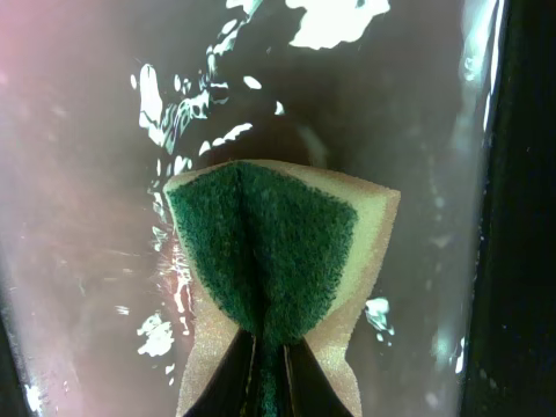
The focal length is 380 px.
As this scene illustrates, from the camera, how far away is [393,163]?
119 mm

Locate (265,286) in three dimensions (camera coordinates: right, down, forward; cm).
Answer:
(-0.3, 1.8, 8.5)

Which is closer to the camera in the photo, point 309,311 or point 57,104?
point 309,311

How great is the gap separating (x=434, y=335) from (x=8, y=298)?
158mm

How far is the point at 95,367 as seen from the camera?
0.145 m

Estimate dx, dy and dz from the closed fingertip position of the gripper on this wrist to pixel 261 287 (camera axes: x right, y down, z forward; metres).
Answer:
(-0.001, -0.016, -0.009)

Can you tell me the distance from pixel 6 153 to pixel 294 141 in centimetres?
9.5

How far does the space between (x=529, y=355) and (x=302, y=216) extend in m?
0.079

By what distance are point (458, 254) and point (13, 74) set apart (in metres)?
0.154

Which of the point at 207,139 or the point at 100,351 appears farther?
the point at 100,351

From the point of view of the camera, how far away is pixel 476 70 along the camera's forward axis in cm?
11.0

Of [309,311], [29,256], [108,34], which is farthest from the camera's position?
[29,256]

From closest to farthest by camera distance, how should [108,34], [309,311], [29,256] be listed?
[309,311] → [108,34] → [29,256]

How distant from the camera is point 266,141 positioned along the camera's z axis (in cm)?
11.7

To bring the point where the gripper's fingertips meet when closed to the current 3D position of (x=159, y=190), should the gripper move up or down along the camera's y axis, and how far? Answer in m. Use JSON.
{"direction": "up", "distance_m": 0.040}

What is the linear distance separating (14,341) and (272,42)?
0.476 feet

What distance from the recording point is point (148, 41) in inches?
4.32

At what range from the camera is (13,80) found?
11.3 centimetres

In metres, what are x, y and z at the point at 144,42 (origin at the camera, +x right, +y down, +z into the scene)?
(-0.040, -0.049, 0.110)

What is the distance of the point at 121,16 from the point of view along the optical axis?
10.8cm

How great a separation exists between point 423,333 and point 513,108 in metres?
0.081

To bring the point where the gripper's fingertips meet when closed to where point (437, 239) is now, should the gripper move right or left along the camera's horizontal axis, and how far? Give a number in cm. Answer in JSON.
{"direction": "right", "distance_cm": 5.6}

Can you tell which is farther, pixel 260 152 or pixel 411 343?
pixel 411 343

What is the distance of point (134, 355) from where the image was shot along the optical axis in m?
0.143

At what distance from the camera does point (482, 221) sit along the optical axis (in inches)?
4.89

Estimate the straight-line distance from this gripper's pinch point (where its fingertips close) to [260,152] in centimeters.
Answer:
5.7

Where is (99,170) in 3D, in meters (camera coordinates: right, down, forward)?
(-0.059, -0.012, 0.122)
